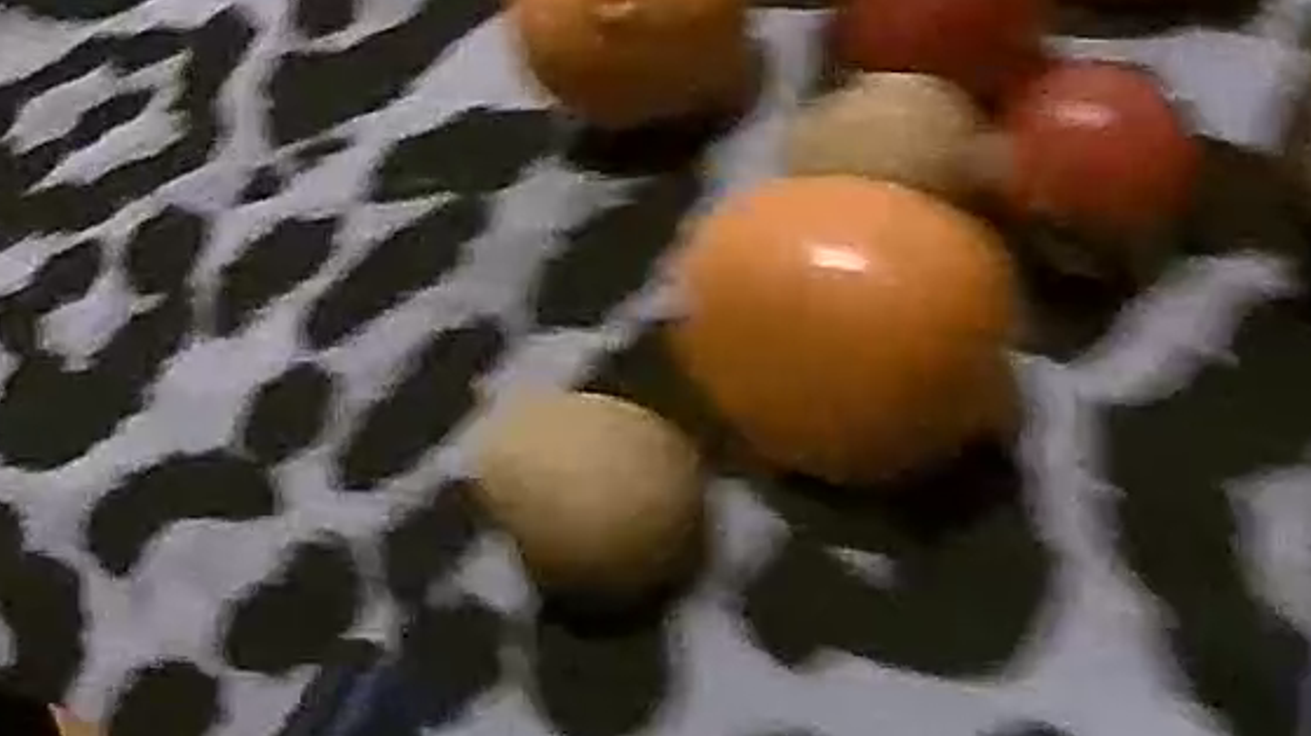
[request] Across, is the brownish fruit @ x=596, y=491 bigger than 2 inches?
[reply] no
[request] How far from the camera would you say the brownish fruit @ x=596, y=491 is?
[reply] 167 millimetres
